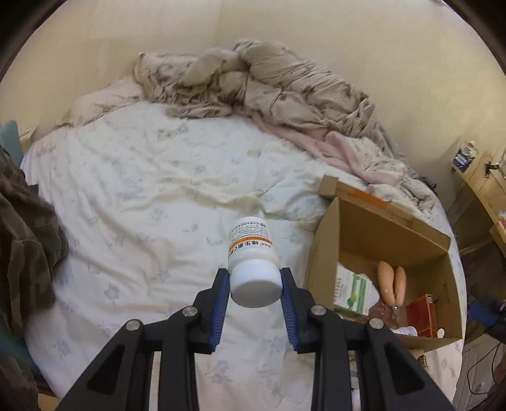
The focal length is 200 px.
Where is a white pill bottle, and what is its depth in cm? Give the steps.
Location: (251, 250)
Edges: (227, 265), (278, 258)
Apparent size = √((278 - 227)² + (265 - 258)²) = 51 px
Actual size ≈ 3.1 cm
Distance = focal length · actual size / apparent size = 200 · 3.1 / 51 = 12.2 cm
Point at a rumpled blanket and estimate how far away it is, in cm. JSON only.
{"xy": [269, 82], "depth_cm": 66.5}
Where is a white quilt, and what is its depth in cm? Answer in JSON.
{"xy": [142, 202], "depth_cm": 32.1}
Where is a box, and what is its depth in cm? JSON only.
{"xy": [323, 253], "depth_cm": 23.9}
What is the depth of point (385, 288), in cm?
26.7
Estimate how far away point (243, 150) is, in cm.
48.8
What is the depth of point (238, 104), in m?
0.811
